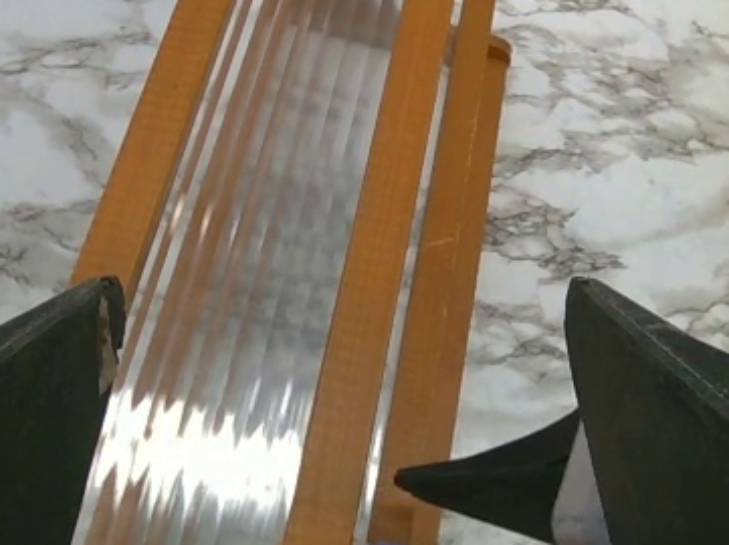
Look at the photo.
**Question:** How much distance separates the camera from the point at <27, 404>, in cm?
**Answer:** 11.3 centimeters.

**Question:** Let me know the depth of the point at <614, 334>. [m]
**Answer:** Estimated at 0.121 meters.

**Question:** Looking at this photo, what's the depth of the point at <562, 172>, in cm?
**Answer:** It's about 63.2 centimeters away.

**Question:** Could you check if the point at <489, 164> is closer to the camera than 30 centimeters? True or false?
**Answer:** False.

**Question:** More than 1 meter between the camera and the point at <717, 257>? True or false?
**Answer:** False.

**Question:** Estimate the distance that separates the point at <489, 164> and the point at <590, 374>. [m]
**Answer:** Around 0.477 meters.

